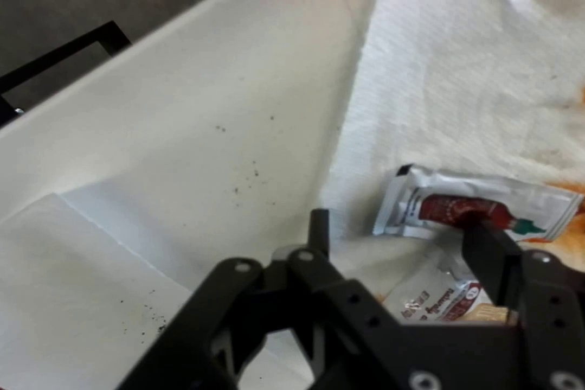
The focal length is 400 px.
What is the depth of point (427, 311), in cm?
19.1
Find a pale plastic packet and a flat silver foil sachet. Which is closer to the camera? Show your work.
Pale plastic packet: at (439, 293), depth ~ 18.5 cm
Flat silver foil sachet: at (488, 195), depth ~ 15.8 cm
Compare the depths: 15.8 < 18.5
Closer to the camera: flat silver foil sachet
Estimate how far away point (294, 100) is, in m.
0.141
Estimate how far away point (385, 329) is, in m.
0.085
